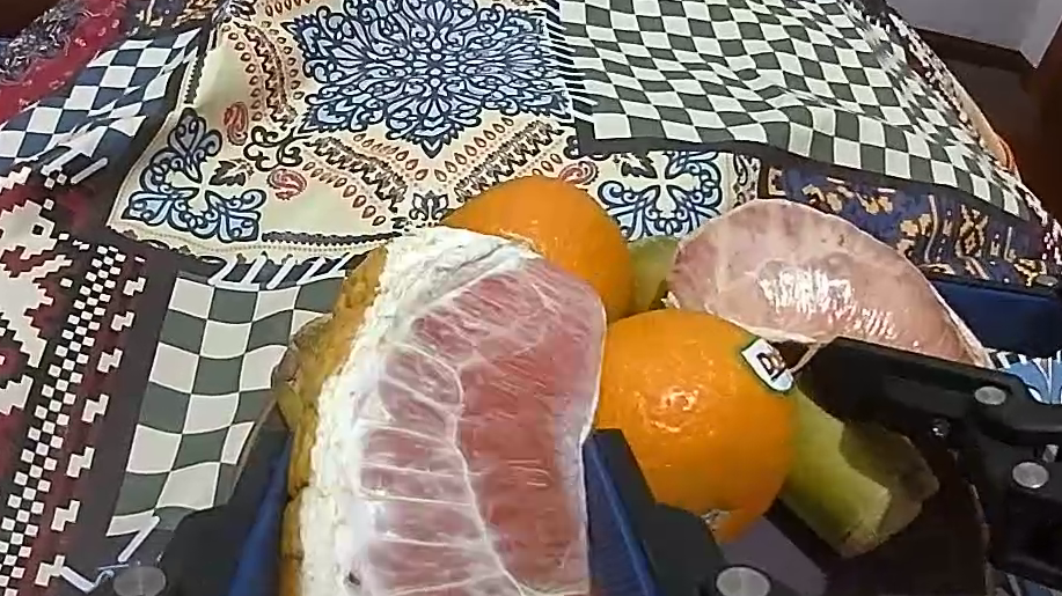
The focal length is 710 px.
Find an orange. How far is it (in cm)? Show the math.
Position in the image: (543, 214)
Endpoints: (487, 191), (634, 277)
Span in pixels = √((634 − 487)² + (277 − 191)²) = 170 px
Physical span ≈ 4.3 cm
Distance = focal length × physical span ÷ span in pixels = 710 × 4.3 ÷ 170 = 18.0 cm
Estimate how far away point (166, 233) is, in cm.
23.2
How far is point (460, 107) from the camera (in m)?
0.282
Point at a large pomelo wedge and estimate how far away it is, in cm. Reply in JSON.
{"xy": [788, 271], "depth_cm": 16.0}
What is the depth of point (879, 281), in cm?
15.5
